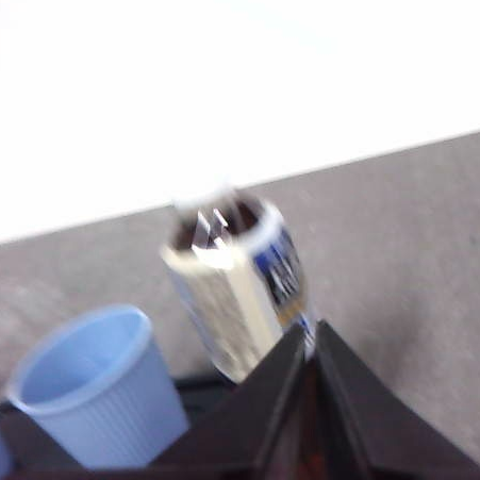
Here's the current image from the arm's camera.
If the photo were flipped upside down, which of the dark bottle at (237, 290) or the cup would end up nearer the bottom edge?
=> the dark bottle
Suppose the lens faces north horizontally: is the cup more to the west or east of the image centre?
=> west
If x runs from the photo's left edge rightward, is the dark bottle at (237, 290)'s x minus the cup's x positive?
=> yes
